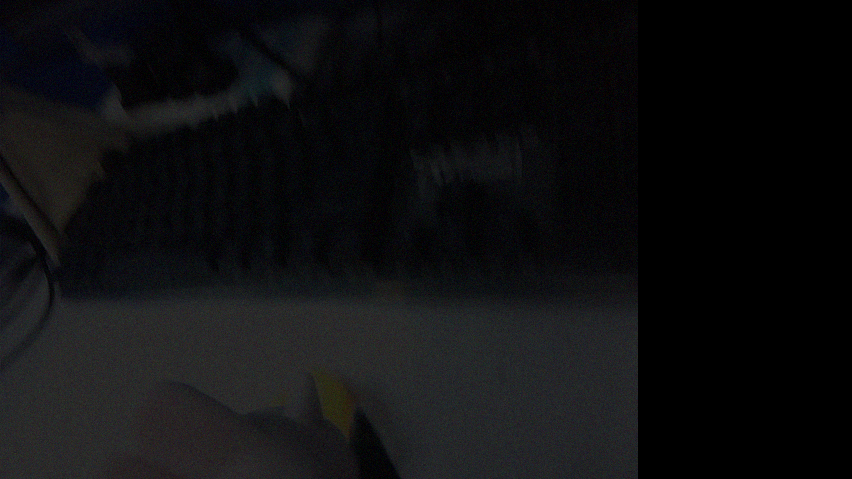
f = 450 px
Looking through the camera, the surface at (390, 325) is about twenty-one centimetres away.
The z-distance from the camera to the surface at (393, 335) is twenty-one centimetres.
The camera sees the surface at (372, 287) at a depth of twenty centimetres.
